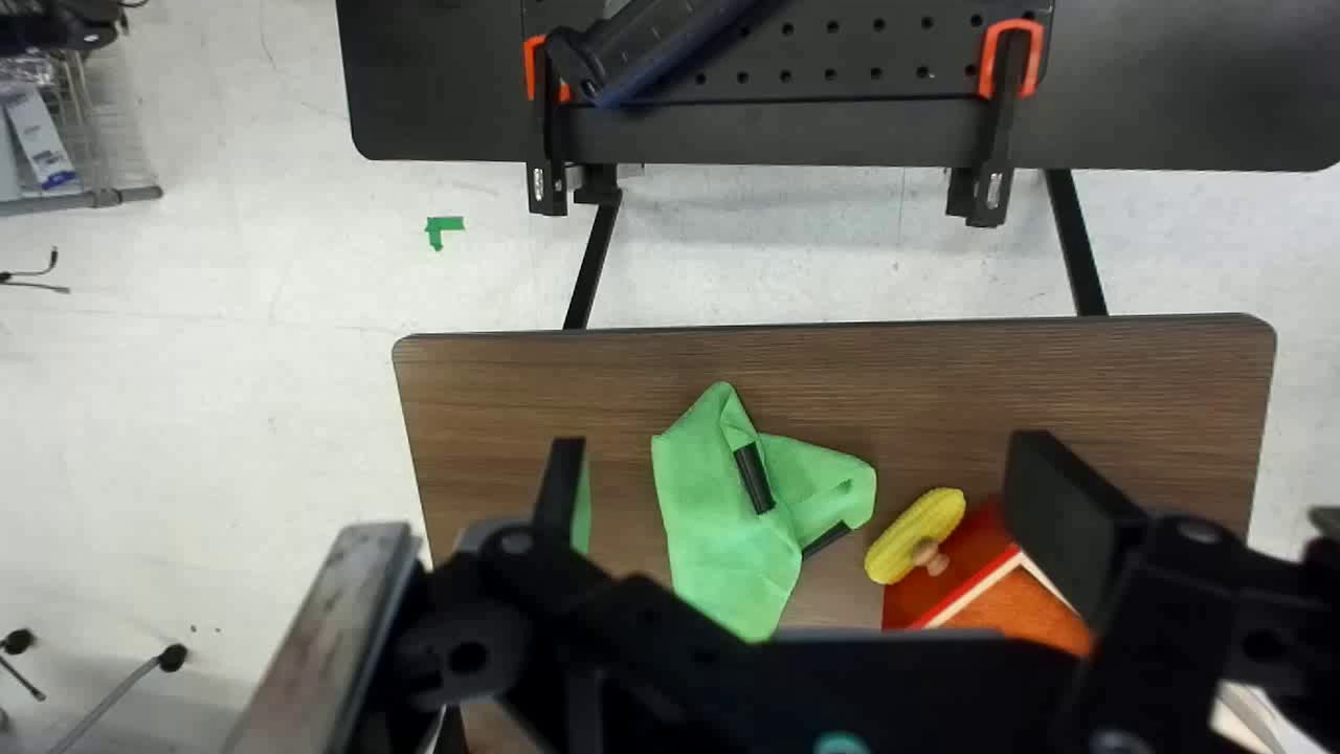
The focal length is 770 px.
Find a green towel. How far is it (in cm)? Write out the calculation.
Pixel: (723, 525)
Endpoints: (651, 451), (810, 554)
Apparent span = sqrt((810 - 651)**2 + (554 - 451)**2) = 189 px
True span ~ 14.5 cm
Depth = focal length * true span / apparent span = 770 * 14.5 / 189 = 59.1 cm
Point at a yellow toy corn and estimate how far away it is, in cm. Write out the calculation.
Pixel: (915, 533)
Endpoints: (869, 578), (960, 490)
Apparent span = sqrt((960 - 869)**2 + (578 - 490)**2) = 127 px
True span ~ 9.2 cm
Depth = focal length * true span / apparent span = 770 * 9.2 / 127 = 55.8 cm
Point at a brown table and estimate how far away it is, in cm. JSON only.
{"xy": [1098, 387], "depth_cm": 50.8}
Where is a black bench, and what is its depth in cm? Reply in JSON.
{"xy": [775, 135], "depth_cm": 52.0}
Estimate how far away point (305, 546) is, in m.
1.795
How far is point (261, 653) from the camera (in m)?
1.961
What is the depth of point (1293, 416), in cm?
113.7
